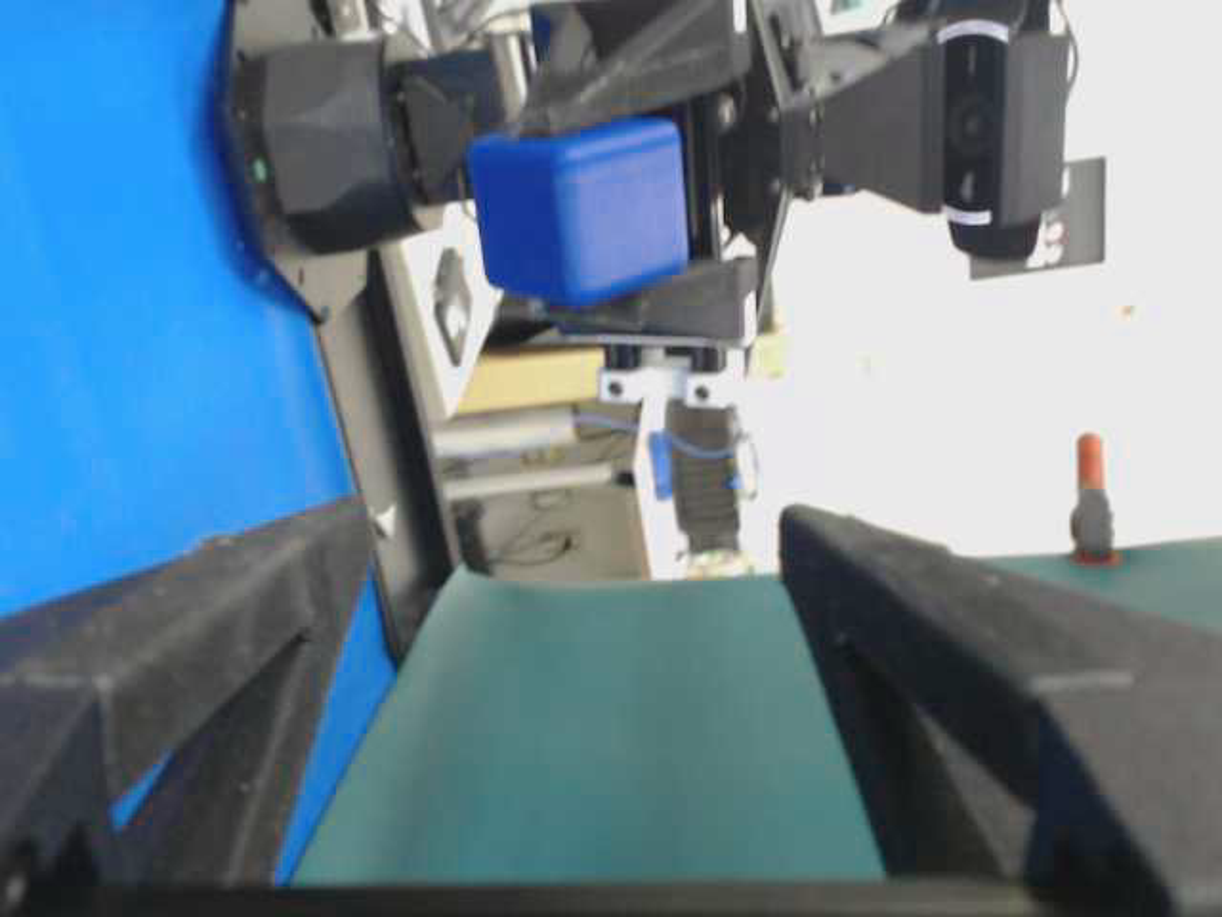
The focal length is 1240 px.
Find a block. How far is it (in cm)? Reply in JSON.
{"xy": [577, 209], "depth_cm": 29.3}
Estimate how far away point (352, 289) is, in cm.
81.2
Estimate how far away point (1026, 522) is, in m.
3.170
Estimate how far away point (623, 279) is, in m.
0.309
